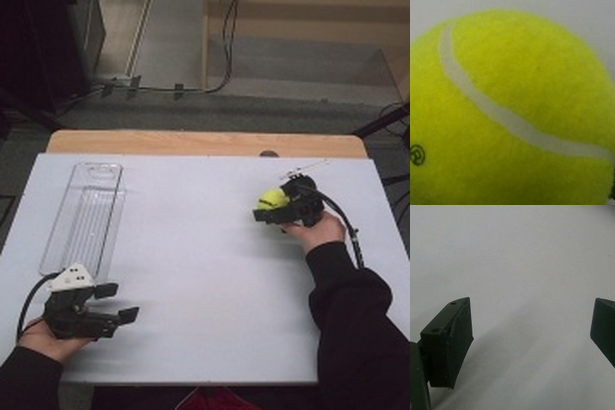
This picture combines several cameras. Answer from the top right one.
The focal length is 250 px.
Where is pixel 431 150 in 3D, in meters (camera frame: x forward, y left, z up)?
(0.053, 0.018, -0.011)

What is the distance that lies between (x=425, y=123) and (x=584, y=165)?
0.038 meters

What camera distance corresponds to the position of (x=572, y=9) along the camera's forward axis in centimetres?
15.4

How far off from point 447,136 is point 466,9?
0.408 ft

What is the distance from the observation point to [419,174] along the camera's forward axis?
0.054m

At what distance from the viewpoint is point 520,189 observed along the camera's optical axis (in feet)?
0.180

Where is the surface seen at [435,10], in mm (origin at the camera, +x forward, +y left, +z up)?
(158, 50, 60)

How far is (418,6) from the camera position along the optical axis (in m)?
0.160

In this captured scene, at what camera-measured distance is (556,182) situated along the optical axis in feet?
0.189

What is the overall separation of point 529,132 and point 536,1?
0.123 m

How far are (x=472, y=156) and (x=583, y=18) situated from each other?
0.125m

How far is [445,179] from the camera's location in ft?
0.173

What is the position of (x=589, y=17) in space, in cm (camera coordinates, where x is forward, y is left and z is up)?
(15.2, -4.2, 4.8)

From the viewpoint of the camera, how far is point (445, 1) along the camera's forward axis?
160 mm

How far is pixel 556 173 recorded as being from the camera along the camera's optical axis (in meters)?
0.057

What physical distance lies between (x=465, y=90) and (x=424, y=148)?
16 millimetres

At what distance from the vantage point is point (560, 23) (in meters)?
0.151
